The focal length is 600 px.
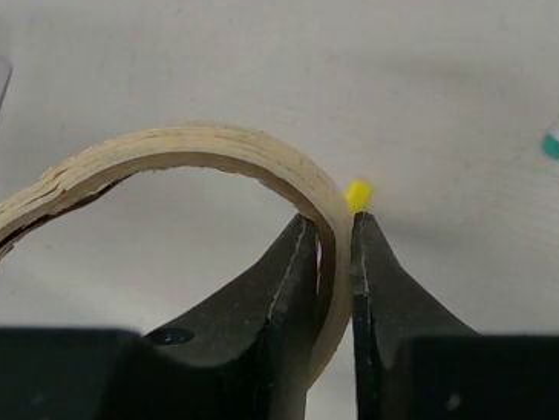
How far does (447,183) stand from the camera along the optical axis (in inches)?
11.47

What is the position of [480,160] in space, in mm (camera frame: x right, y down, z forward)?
(98, -24, 284)

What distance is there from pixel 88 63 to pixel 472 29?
270 mm

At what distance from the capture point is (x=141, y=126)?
400 millimetres

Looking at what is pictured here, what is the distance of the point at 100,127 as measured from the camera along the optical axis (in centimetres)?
41.9

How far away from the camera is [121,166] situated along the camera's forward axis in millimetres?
133

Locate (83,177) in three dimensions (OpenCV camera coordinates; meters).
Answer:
(-0.041, -0.007, 0.133)

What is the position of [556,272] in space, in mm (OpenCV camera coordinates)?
(126, 29, 262)

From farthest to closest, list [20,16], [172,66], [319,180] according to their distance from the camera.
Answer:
[20,16]
[172,66]
[319,180]

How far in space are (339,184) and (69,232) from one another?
20.0 centimetres

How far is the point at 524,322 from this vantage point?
268 millimetres

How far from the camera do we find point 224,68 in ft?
1.21

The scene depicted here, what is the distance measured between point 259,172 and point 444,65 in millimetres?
198

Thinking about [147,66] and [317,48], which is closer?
[317,48]

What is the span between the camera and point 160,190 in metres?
0.39

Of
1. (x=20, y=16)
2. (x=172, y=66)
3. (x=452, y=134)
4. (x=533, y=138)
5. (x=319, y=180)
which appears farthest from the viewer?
(x=20, y=16)

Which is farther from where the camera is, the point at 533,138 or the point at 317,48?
the point at 317,48

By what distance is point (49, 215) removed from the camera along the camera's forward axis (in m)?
0.14

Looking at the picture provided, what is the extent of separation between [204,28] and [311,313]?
0.29 meters

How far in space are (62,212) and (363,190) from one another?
19.4 cm

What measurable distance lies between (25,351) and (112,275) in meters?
0.38

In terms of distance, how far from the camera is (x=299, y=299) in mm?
106
